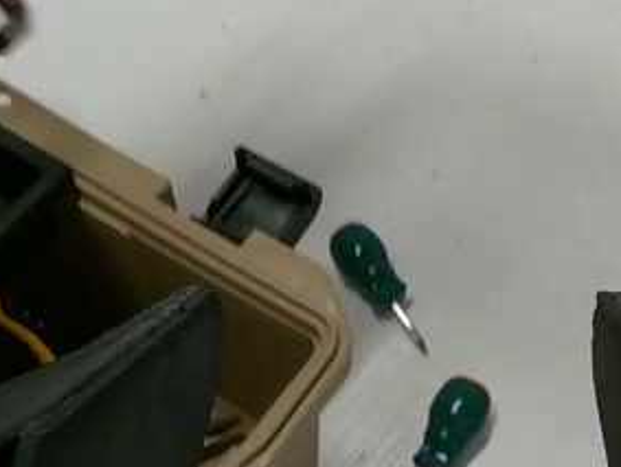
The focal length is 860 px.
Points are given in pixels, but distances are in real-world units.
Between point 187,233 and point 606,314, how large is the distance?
0.279m

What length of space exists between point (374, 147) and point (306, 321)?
29.1 cm

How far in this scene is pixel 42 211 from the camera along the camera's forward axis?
1.340 feet

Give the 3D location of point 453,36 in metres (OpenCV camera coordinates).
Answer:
(0.118, -0.163, 0.701)

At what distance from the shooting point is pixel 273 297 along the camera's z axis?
378mm

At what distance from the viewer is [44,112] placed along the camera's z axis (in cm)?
44.0

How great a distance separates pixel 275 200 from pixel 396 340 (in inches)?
5.94

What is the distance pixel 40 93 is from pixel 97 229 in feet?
0.981

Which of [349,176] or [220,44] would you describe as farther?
[220,44]

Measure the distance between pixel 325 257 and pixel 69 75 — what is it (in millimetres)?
261

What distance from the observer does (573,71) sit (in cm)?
67.4

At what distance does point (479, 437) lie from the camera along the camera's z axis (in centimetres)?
51.3

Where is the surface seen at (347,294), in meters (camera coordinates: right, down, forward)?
(0.026, 0.040, 0.572)

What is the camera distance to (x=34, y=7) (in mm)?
739

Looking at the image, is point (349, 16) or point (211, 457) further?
point (349, 16)

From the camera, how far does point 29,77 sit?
694mm

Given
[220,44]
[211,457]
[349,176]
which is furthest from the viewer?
[220,44]

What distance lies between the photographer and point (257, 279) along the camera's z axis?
0.379m

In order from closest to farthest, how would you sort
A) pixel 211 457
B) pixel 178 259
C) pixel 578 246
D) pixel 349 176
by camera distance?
pixel 178 259, pixel 211 457, pixel 578 246, pixel 349 176

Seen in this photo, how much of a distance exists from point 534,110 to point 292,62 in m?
0.195

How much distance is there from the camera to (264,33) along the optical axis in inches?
27.95

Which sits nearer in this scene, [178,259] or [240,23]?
[178,259]

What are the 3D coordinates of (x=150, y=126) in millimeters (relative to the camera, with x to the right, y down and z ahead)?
(-117, -80, 660)
